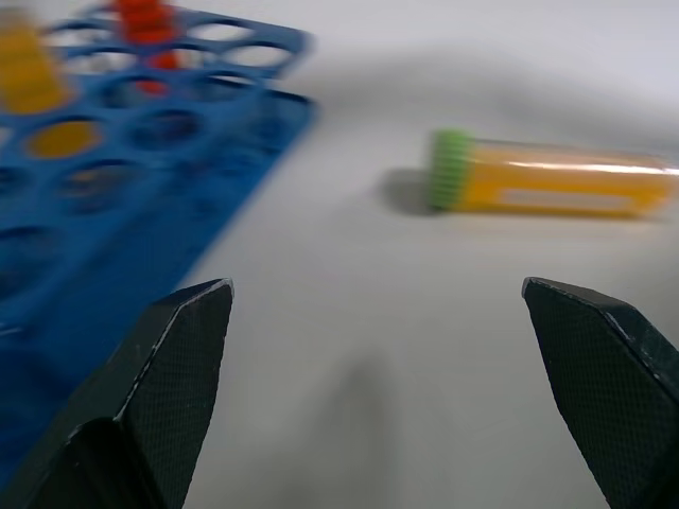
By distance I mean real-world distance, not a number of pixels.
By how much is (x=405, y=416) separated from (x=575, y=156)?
130mm

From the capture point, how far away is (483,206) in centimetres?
18.5

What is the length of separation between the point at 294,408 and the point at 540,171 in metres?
0.135

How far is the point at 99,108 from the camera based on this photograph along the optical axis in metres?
0.162

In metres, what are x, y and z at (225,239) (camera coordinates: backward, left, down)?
(-0.178, 0.048, -0.007)

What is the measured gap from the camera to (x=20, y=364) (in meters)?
0.102

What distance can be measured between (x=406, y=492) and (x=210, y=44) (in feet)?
0.674

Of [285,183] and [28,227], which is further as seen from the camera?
[285,183]

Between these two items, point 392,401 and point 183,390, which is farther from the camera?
point 392,401

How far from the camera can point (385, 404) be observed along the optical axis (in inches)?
5.24

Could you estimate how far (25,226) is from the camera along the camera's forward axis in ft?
0.387

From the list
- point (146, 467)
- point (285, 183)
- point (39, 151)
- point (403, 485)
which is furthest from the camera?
point (285, 183)

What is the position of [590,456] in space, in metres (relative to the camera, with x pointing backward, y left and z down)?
(-0.075, -0.045, 0.036)

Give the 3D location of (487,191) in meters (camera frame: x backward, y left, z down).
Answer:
(-0.179, -0.063, -0.028)

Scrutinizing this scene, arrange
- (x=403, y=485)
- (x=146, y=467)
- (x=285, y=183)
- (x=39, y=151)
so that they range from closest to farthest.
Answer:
(x=146, y=467), (x=403, y=485), (x=39, y=151), (x=285, y=183)

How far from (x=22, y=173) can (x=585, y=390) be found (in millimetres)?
169

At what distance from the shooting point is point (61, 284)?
10.6 cm

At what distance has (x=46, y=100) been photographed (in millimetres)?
160

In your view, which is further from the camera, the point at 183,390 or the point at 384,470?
the point at 384,470

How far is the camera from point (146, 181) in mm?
133

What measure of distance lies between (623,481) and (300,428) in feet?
0.278

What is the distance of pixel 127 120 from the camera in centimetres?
15.7

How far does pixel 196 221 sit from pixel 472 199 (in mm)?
116
